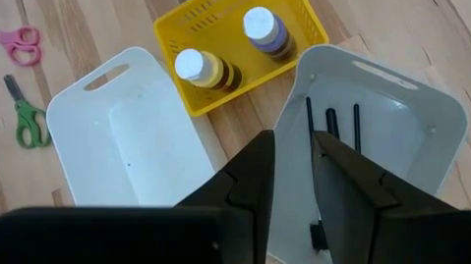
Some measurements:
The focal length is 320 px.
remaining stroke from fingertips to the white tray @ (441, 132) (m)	0.151
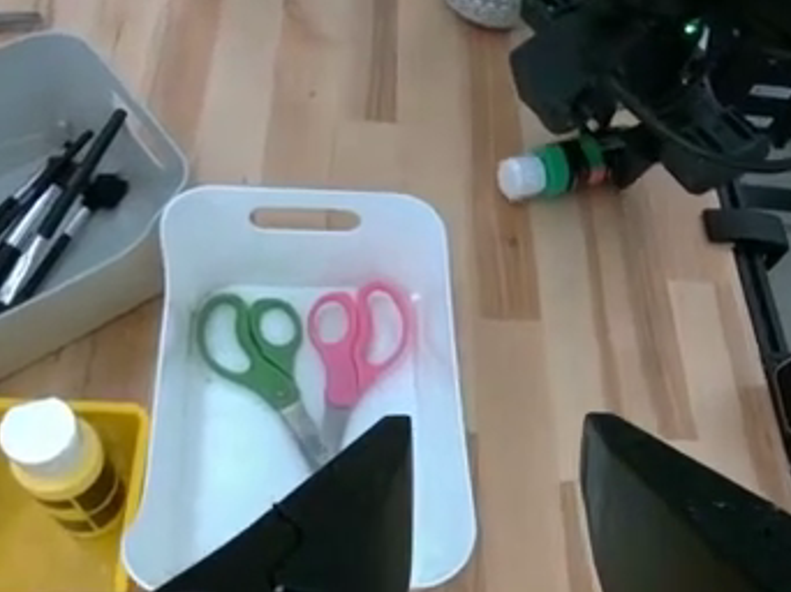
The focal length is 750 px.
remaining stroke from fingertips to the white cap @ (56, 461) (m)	0.145
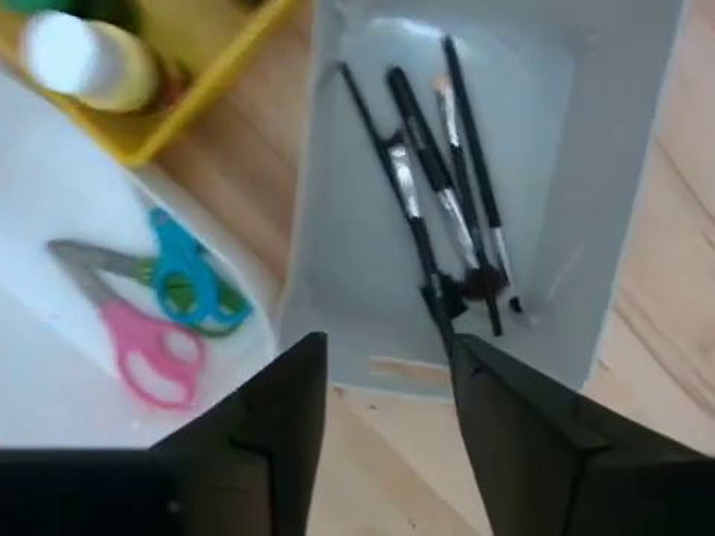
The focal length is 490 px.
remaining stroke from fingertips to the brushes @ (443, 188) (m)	0.165
